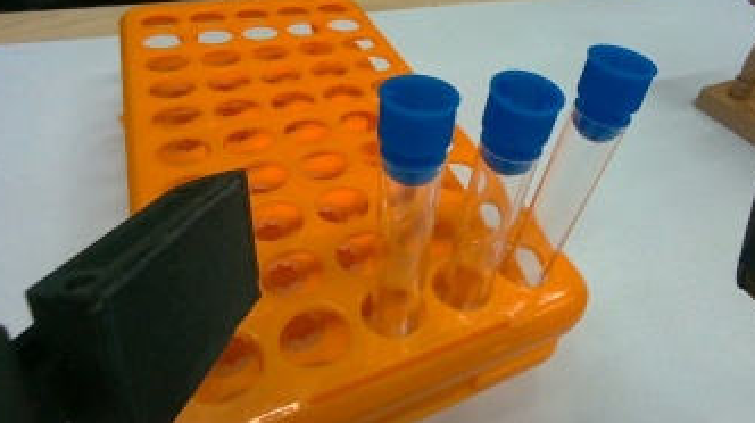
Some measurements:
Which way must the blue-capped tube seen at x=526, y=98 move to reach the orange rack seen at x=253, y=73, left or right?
left

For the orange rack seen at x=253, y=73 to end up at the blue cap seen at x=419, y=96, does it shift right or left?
right

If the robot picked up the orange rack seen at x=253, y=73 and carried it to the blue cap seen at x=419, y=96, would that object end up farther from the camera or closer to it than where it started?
closer

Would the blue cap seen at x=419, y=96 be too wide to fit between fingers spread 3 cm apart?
no

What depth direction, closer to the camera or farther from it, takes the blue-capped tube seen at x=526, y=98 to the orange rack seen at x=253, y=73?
farther

